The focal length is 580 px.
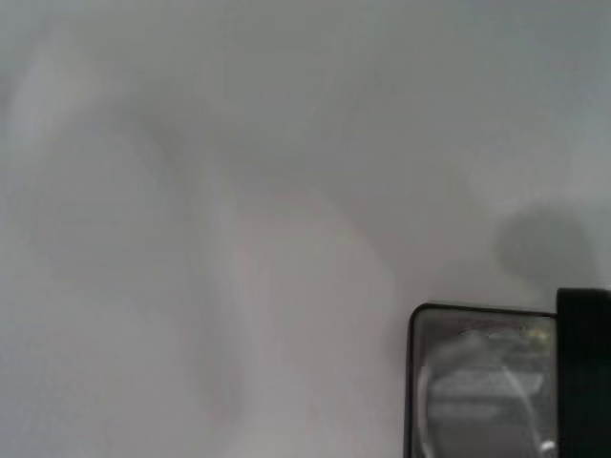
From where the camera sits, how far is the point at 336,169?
283mm

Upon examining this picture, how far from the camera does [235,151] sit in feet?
0.948

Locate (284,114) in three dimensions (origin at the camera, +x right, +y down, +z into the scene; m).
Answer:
(-0.014, -0.059, 0.293)

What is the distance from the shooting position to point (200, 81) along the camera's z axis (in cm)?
30.0

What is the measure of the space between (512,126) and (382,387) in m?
0.139

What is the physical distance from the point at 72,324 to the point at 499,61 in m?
0.243

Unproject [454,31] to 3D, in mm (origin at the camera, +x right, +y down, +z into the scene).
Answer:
(73, -102, 298)

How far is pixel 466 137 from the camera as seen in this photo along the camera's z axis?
283 mm

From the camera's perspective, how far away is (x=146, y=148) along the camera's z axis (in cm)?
29.2

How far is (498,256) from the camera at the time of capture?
10.49 inches

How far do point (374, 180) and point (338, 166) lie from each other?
19mm

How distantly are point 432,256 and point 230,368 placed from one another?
0.106 m

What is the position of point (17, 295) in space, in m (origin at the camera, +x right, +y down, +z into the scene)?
(-0.139, 0.030, 0.276)

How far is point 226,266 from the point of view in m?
0.274

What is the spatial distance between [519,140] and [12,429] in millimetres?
269

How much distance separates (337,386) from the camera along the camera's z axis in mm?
256

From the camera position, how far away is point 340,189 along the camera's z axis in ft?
0.920

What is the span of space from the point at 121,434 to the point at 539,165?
0.227 metres

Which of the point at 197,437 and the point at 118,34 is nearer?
the point at 197,437
